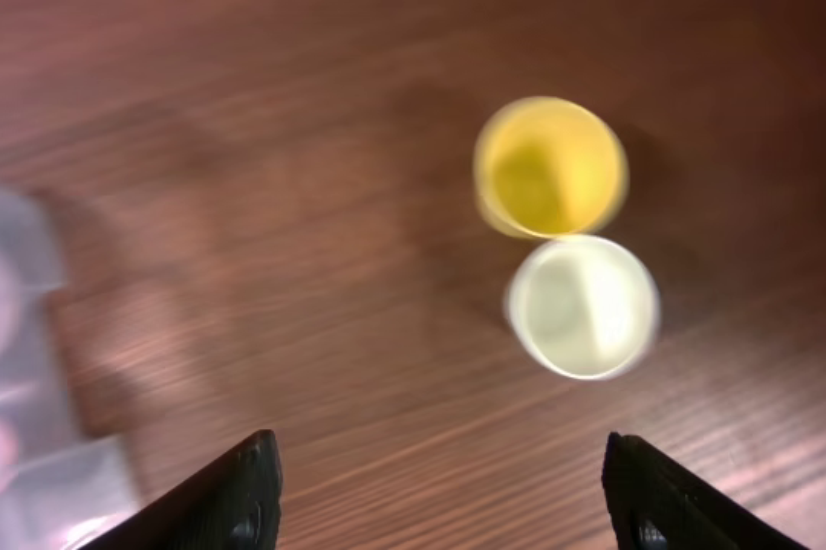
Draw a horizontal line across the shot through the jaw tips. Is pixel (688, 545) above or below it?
below

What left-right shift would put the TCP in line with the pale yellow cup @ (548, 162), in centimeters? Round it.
right 6

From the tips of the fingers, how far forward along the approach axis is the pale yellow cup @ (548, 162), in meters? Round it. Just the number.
0.27

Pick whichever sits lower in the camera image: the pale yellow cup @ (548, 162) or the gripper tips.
the gripper tips

